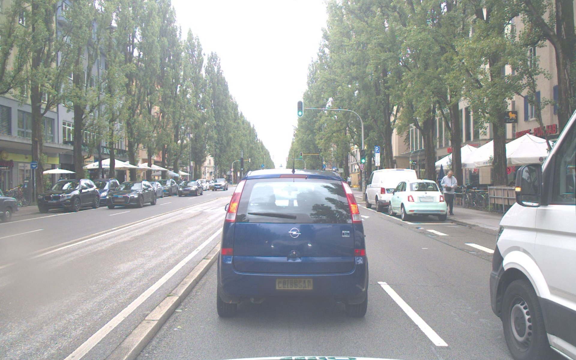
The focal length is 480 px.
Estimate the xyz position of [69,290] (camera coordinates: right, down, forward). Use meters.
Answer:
(-2.83, 1.37, 6.15)

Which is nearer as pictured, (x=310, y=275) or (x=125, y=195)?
(x=310, y=275)

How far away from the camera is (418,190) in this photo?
1795cm

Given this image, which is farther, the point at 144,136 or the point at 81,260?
the point at 144,136

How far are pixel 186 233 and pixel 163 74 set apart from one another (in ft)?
193

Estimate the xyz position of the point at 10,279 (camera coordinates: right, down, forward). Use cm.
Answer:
(-407, 140, 698)

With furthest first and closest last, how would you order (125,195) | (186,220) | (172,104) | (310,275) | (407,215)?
(172,104) > (125,195) > (407,215) > (186,220) > (310,275)

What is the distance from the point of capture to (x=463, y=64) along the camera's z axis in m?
18.6

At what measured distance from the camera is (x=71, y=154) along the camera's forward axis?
48.6 metres

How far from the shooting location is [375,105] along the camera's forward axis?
44.5m

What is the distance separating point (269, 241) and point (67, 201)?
74.4ft

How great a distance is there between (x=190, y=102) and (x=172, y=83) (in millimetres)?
9692

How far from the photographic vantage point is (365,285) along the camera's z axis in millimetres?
4965

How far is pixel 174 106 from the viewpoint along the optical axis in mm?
67339

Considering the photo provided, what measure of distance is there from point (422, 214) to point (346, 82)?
35.1 metres

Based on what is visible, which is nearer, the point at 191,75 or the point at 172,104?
the point at 172,104

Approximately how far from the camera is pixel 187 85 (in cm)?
7444

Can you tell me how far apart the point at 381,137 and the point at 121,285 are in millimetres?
40825

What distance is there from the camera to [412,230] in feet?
47.7

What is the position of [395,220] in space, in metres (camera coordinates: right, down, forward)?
(3.81, 1.53, 17.95)

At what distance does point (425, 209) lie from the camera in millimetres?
17692

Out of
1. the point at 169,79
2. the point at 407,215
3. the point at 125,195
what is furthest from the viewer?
the point at 169,79

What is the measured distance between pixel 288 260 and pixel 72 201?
22994 millimetres
